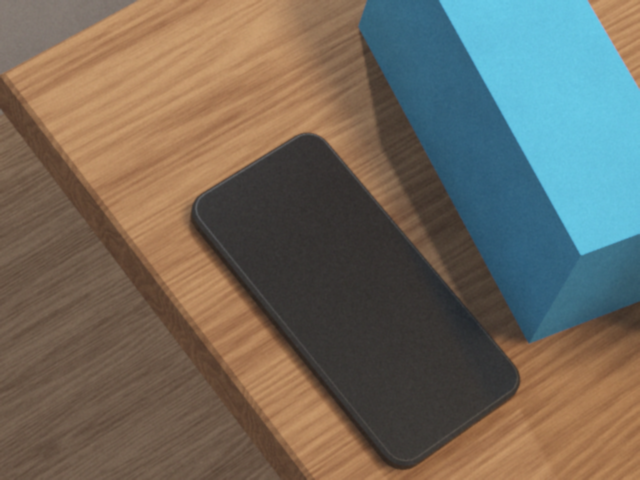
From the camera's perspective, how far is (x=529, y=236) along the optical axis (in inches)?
37.44

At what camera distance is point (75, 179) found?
3.262 ft

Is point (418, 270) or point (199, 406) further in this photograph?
point (199, 406)

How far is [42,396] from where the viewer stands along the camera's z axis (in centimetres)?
177.3

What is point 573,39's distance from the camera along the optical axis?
0.96 metres

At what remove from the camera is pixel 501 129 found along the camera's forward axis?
0.94 metres

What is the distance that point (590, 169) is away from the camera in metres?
0.93

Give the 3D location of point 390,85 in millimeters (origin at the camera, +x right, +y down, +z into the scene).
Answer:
(32, -70, 1035)

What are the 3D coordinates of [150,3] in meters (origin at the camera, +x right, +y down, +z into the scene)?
(-0.076, -0.107, 1.035)

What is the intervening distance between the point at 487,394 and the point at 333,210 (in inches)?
4.13

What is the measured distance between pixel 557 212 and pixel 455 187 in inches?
3.69

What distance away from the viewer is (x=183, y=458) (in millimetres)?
1769

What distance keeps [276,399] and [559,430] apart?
0.398ft

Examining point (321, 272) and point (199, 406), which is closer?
point (321, 272)

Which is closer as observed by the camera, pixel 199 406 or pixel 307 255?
pixel 307 255

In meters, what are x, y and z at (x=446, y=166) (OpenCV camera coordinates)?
(0.056, -0.032, 1.007)

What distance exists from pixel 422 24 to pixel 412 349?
0.14 metres

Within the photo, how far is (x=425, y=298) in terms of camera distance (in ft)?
3.22

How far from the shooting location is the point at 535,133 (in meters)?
0.93

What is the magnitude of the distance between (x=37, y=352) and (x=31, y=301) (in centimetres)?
4.4

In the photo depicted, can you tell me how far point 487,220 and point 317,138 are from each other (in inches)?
3.33
